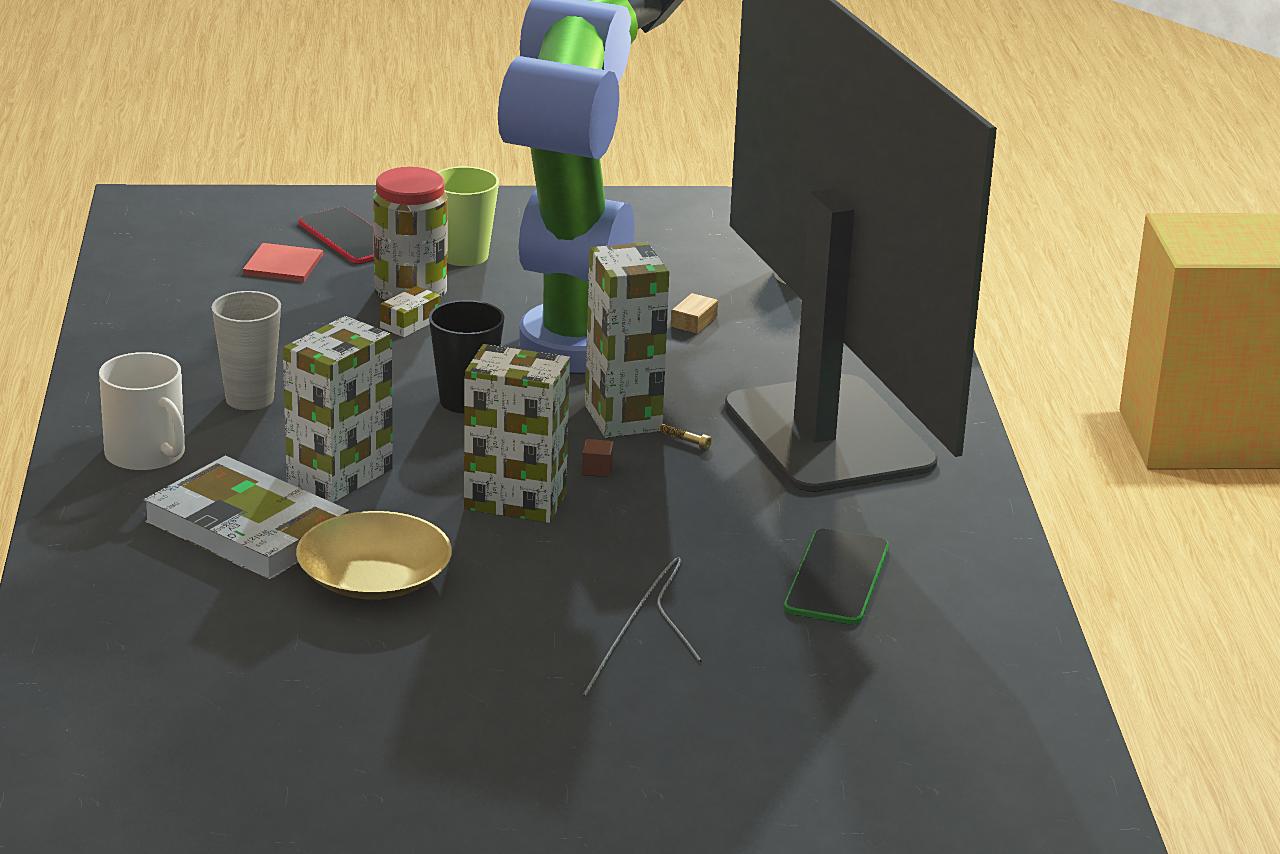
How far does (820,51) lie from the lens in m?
2.89

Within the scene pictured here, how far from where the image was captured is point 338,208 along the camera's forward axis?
3.47 m

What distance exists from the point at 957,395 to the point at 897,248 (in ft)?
0.57

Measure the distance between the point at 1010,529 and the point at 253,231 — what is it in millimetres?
1079

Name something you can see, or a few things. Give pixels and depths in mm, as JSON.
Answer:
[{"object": "box", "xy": [516, 432], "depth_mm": 2799}]

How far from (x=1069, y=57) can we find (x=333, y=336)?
3.60 m

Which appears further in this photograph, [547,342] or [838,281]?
[547,342]

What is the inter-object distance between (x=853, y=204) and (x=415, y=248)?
59.2cm

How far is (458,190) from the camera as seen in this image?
337.9 centimetres

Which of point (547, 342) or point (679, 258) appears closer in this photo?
point (547, 342)

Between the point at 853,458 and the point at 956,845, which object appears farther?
the point at 853,458

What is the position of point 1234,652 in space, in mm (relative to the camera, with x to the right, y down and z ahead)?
(865, 328, 4063)

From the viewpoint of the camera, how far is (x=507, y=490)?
9.297 feet

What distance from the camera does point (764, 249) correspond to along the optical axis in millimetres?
3105

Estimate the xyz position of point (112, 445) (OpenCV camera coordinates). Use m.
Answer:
(-0.548, 0.019, 2.902)

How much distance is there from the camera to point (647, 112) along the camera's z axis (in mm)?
5773

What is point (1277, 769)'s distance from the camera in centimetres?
381.1

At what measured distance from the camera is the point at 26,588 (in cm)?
269.8
